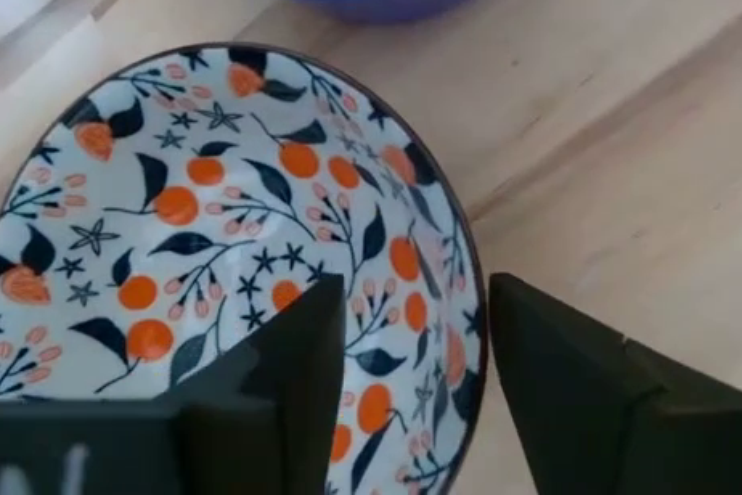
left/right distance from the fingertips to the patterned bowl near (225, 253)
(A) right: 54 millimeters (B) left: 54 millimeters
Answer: B
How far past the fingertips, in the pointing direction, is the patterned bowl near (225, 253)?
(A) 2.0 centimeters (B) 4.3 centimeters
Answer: B
